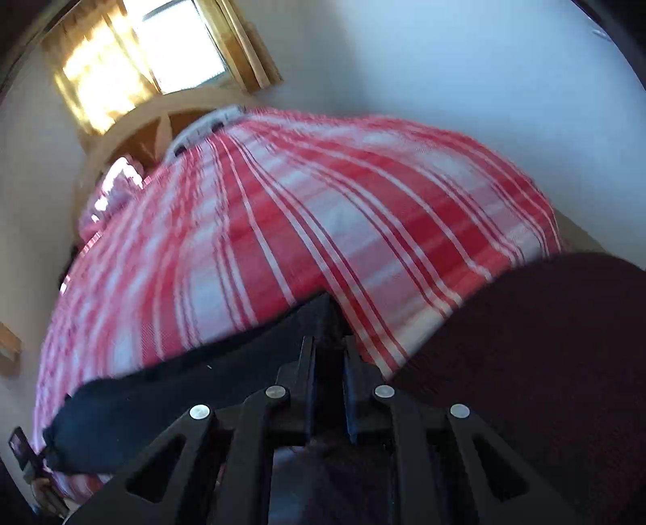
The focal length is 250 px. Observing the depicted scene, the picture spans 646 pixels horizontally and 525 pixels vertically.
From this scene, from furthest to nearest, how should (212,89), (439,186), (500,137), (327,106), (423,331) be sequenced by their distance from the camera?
(327,106) > (212,89) > (500,137) > (439,186) > (423,331)

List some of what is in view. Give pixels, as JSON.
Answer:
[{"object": "black pants", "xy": [181, 387]}]

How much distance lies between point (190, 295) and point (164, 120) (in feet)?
5.969

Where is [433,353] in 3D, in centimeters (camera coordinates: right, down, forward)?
(9.0, 6.4, 18.8)

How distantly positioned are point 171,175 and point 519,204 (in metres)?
1.241

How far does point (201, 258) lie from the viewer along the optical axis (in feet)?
1.012

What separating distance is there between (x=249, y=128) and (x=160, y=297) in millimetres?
987

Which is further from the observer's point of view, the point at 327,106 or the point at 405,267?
the point at 327,106

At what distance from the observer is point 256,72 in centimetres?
127.3

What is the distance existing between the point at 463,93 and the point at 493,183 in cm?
105.2

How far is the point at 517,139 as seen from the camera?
0.748 metres

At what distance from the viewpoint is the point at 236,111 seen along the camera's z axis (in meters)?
1.215

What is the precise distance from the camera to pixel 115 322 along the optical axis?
0.307m

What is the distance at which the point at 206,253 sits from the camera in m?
0.308

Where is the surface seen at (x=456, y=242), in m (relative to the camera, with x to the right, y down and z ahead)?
(0.139, -0.037, 0.238)

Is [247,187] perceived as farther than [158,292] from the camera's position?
Yes

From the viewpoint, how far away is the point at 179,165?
0.989 m

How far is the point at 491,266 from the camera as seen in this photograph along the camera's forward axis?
0.706 ft
